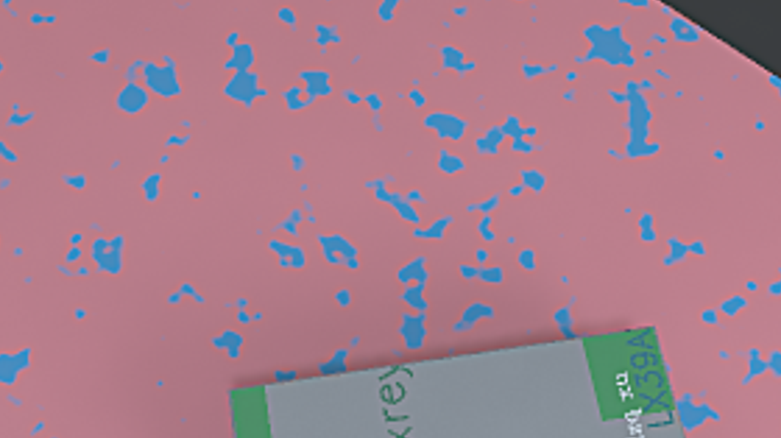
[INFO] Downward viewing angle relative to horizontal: 60 degrees
